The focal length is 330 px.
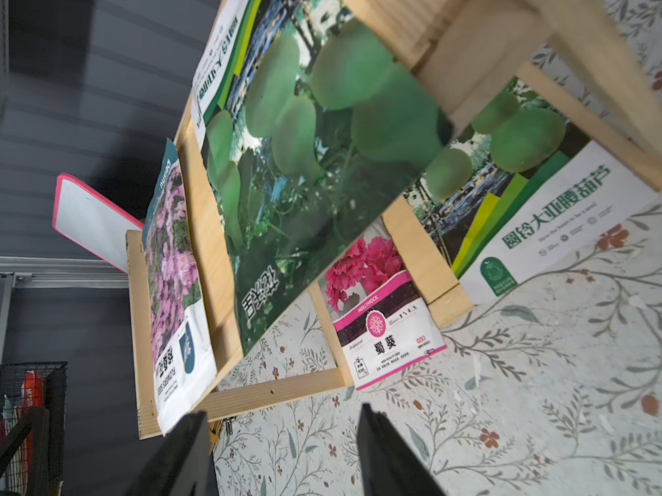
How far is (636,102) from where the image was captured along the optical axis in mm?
120

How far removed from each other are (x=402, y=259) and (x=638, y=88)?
0.23m

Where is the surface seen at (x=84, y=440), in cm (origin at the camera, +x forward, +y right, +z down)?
(56.6, -45.7, 33.2)

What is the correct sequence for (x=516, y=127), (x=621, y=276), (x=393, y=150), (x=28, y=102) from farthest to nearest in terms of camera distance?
(x=28, y=102)
(x=516, y=127)
(x=621, y=276)
(x=393, y=150)

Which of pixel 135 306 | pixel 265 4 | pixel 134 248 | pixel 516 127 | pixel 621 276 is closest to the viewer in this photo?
pixel 265 4

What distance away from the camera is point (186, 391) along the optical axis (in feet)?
0.62

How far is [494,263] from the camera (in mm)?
266

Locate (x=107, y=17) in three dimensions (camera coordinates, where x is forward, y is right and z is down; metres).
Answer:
(0.380, -0.281, -0.271)

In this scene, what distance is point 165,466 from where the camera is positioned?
0.06 m

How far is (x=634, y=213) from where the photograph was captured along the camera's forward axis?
237 millimetres

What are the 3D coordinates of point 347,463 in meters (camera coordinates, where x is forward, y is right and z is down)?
(0.394, 0.016, 0.230)

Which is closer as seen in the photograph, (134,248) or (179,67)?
(134,248)

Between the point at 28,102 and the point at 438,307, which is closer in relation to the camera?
the point at 438,307

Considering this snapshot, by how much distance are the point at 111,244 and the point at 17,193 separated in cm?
18.3

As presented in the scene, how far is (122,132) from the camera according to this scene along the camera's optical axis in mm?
501

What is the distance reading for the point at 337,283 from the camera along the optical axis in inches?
15.63

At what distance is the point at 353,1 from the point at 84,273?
2.706 ft

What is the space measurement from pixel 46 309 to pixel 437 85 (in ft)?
2.74

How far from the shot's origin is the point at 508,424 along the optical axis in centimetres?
27.8

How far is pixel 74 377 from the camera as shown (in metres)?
0.60

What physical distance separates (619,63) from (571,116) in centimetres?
16.6

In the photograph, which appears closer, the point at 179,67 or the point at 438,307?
the point at 438,307

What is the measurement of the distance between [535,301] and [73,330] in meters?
0.80
